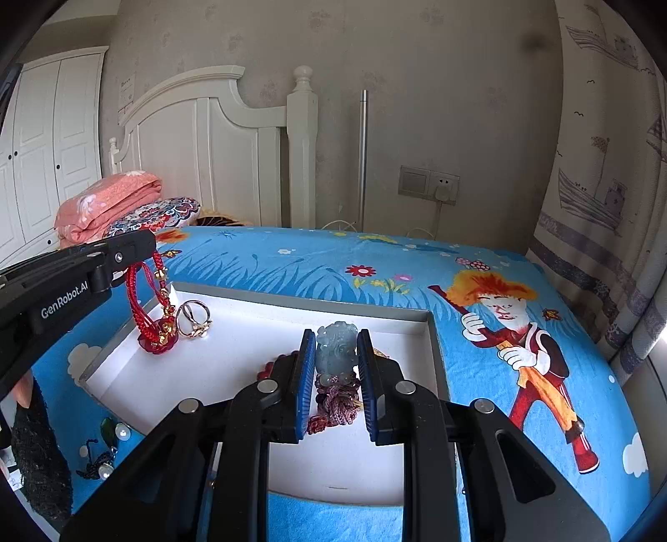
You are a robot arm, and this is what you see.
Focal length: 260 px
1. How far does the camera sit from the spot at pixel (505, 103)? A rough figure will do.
48cm
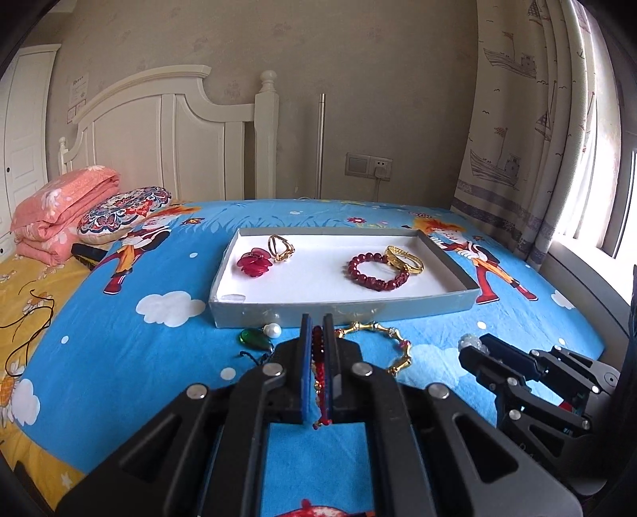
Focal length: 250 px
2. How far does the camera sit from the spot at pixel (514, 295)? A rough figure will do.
28cm
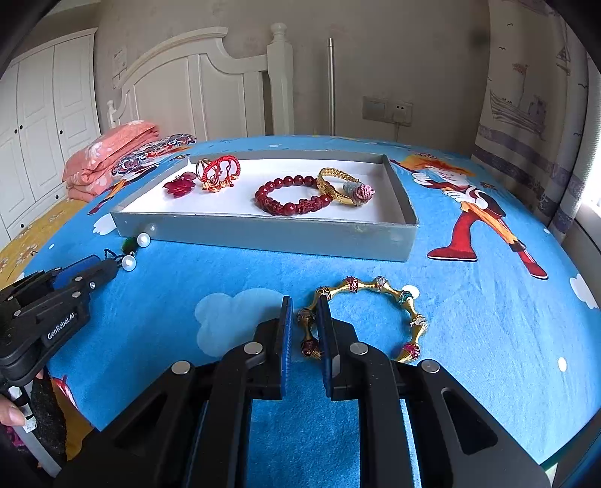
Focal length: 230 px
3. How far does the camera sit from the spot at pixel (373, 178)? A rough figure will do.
28cm
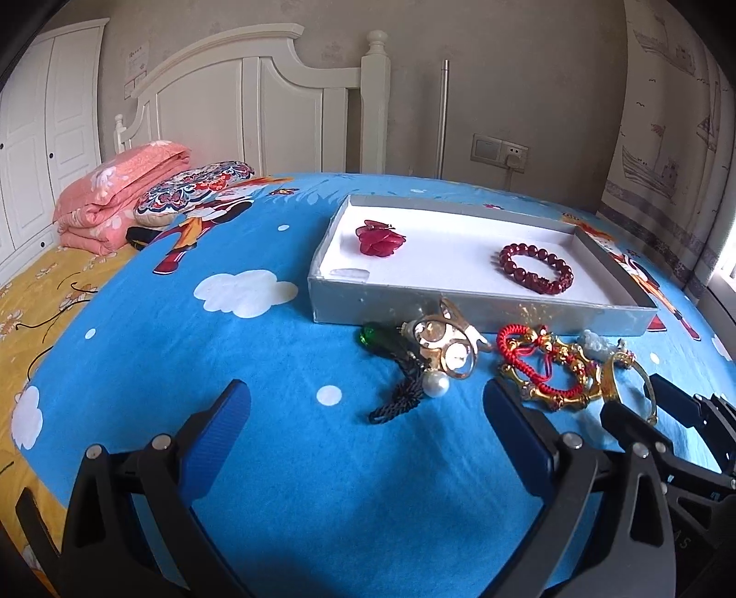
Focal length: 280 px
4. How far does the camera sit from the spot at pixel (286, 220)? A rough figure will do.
31cm
